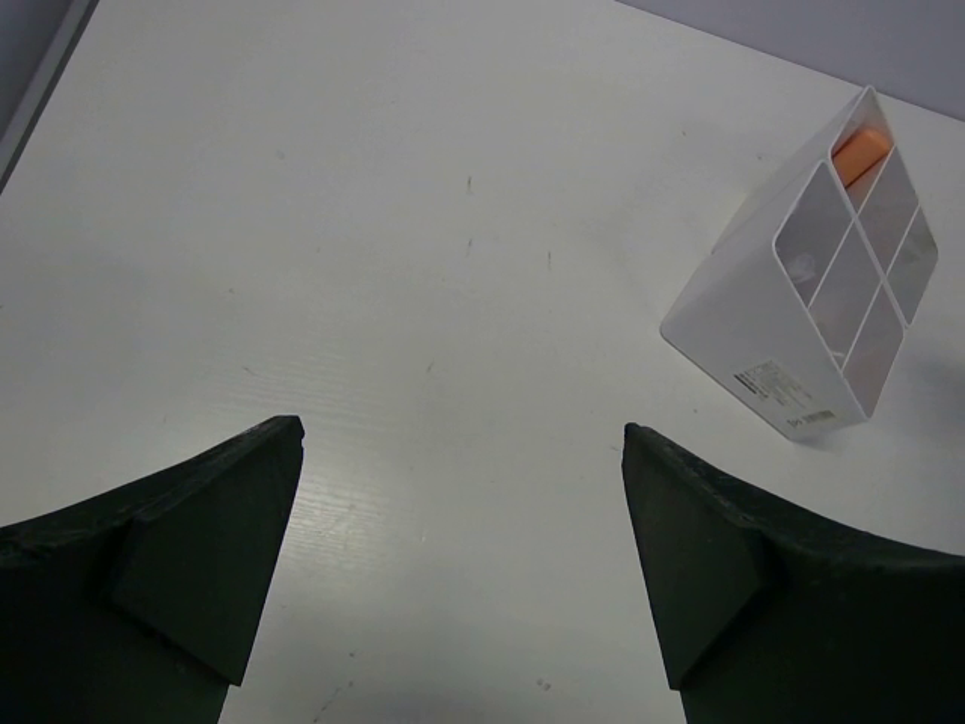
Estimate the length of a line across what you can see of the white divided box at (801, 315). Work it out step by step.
Real span ≈ 21.2 cm
Opposite edges: (738, 395), (910, 180)
Span in pixels = √((910 − 738)² + (395 − 180)²) = 275 px
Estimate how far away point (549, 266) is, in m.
0.459
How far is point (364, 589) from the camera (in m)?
0.350
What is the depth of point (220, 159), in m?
0.417
